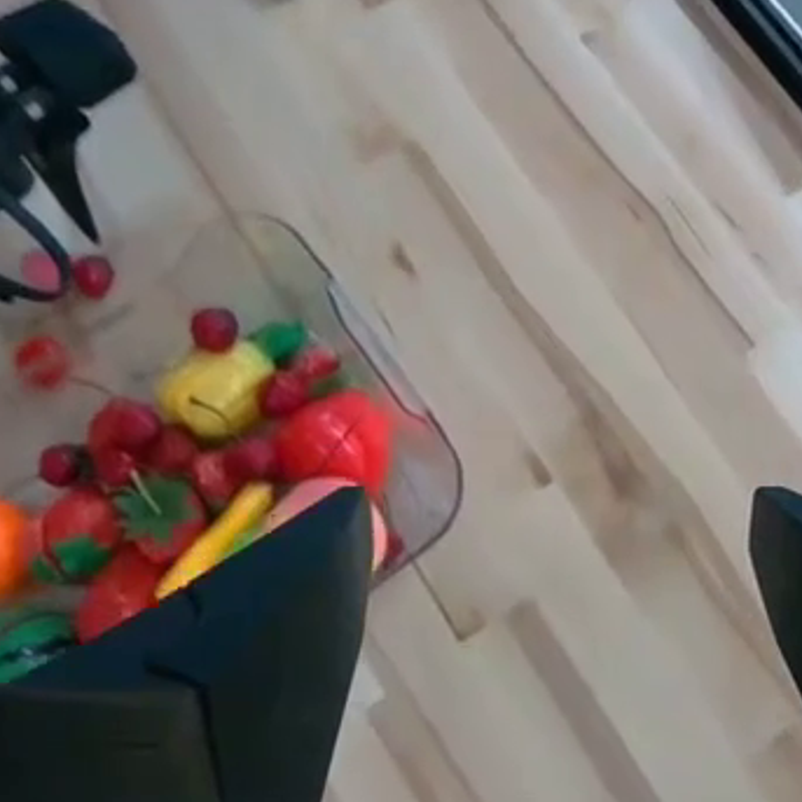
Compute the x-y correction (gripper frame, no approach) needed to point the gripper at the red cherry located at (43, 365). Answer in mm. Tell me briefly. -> Move the gripper 258 mm left and 72 mm down.
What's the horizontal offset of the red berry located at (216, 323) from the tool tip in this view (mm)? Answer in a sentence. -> Measured sideways from the fingers, the position of the red berry located at (216, 323) is 153 mm left.
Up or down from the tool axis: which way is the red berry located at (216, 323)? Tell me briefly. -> The gripper should go down.
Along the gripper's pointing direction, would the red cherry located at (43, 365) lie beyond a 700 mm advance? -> no
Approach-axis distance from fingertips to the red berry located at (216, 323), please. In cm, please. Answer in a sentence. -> Along the gripper's pointing direction, the red berry located at (216, 323) lies ahead of the fingertips by 26.1 cm.
